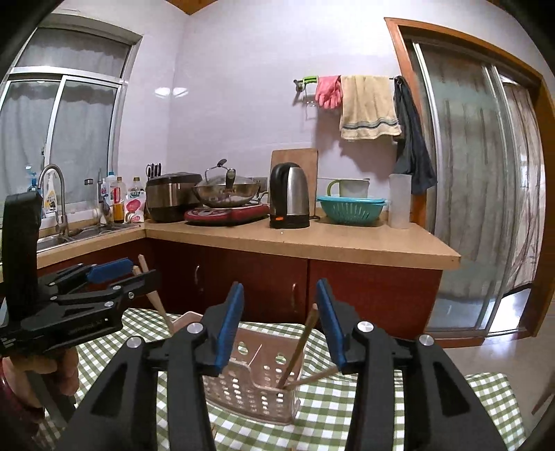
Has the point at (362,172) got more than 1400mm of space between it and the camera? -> No
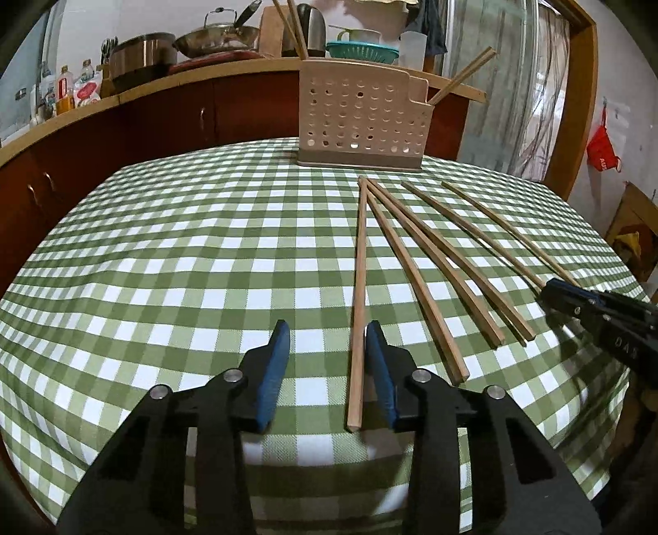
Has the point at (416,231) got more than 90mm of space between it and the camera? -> Yes
